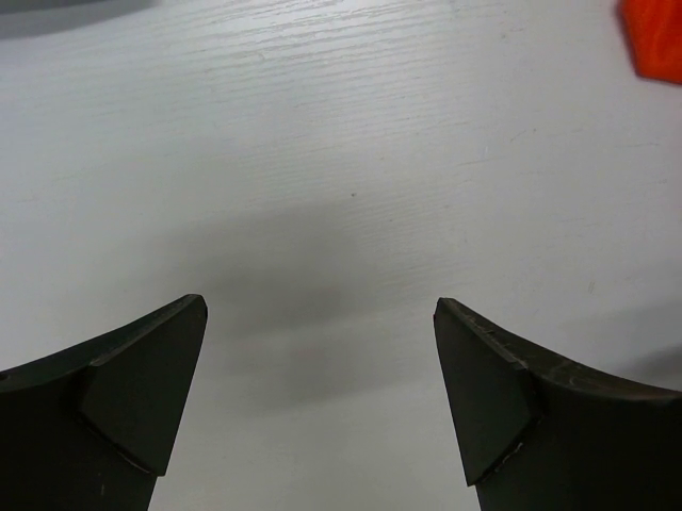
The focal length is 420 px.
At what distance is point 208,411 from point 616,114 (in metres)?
0.313

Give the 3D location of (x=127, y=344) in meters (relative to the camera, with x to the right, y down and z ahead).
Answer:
(-0.049, 0.020, 0.098)

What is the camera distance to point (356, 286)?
0.853 ft

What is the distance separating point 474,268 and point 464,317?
154 mm

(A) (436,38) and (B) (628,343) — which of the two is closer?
(A) (436,38)

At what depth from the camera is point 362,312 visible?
10.47 inches

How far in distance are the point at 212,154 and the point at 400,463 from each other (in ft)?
0.823

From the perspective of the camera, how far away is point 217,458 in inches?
11.45

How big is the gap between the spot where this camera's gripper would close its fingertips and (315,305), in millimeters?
113

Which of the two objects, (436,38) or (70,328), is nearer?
(436,38)

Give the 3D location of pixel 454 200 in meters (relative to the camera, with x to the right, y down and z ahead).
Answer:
(0.072, -0.035, 0.249)

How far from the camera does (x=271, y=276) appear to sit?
0.829 ft

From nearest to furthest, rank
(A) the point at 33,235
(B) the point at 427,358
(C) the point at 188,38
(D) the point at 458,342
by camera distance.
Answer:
(D) the point at 458,342 < (C) the point at 188,38 < (A) the point at 33,235 < (B) the point at 427,358

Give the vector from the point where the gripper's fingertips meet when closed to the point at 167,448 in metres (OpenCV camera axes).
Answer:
(-0.042, 0.038, -0.030)

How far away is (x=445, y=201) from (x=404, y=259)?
0.139 feet

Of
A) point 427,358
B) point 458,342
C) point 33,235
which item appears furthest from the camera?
point 427,358

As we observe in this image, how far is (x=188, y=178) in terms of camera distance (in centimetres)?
23.0

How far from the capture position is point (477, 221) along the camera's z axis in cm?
25.4

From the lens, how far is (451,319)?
12.8 cm

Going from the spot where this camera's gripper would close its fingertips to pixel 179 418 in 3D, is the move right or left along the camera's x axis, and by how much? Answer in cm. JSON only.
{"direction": "left", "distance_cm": 4.2}

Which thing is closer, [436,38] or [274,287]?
[436,38]

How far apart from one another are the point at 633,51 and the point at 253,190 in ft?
0.745

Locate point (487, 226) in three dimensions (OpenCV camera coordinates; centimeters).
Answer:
(9.5, -2.0, 25.6)

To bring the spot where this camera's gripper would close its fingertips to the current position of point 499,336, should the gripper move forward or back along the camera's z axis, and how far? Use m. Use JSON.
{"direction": "back", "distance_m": 0.046}

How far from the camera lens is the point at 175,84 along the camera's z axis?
21.5cm

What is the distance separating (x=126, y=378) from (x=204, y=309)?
2.28 inches

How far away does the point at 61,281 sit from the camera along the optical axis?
0.242m
